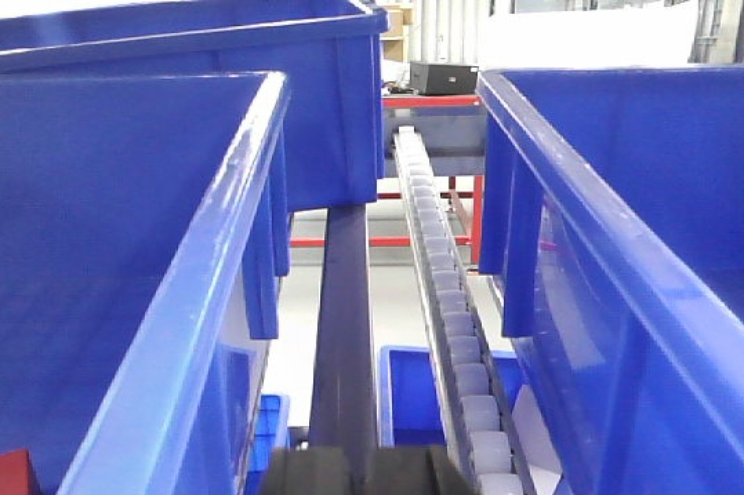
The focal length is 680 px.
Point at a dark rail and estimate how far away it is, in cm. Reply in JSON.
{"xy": [344, 331], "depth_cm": 49.0}
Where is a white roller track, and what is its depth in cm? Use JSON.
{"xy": [458, 360], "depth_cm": 50.7}
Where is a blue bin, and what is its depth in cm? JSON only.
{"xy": [175, 360], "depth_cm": 16.9}
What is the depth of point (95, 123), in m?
0.528
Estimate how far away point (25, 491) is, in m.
0.316
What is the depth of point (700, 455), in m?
0.208
